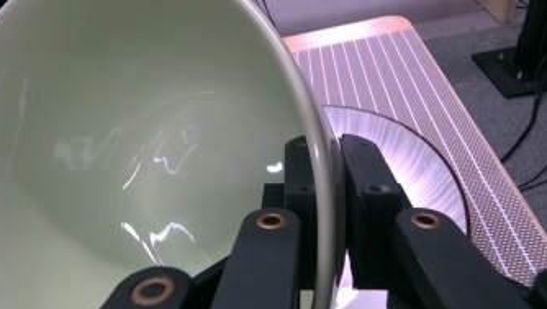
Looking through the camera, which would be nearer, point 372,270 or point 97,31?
point 372,270

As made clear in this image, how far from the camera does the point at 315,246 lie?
7.7cm

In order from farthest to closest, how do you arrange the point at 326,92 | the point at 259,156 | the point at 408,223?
1. the point at 326,92
2. the point at 259,156
3. the point at 408,223

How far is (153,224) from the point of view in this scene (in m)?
0.174

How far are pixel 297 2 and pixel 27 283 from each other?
2.290 meters

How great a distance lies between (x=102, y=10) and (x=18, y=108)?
6.2cm

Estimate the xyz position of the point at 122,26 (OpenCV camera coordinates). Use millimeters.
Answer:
(-60, -51, 145)

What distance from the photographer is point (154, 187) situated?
0.575 ft

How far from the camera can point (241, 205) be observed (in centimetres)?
16.3

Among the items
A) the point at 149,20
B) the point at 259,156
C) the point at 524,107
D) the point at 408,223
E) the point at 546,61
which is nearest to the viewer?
the point at 408,223

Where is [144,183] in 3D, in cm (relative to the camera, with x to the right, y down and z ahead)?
(-6.1, 1.4, 17.7)

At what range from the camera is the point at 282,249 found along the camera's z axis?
0.064 m

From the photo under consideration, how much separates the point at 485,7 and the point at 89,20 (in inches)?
77.67

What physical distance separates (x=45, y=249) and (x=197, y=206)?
7.0cm

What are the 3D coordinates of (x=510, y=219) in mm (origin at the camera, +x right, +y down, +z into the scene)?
(135, 38, 194)

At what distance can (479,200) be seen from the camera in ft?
0.682

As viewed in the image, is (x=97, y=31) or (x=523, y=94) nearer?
(x=97, y=31)

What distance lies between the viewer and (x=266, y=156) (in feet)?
0.534

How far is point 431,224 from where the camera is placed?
68 millimetres

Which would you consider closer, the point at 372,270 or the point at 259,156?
the point at 372,270

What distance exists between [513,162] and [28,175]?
115.6 cm

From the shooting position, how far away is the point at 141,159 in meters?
0.177

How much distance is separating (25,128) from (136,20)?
0.074 meters
